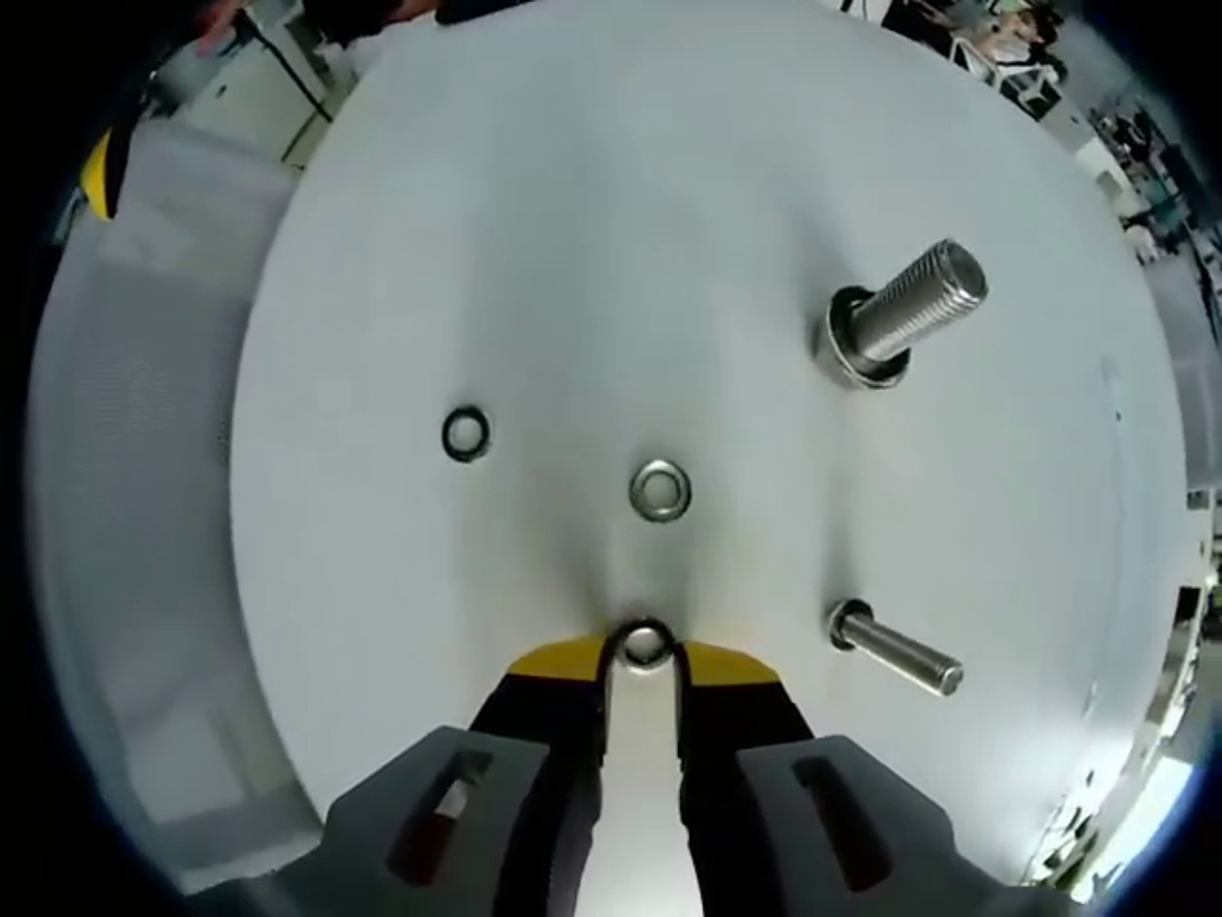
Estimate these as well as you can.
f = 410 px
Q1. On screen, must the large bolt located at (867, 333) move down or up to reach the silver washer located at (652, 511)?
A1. down

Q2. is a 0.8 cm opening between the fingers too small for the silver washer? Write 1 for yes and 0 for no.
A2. 1

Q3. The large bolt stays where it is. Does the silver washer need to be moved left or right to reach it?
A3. right

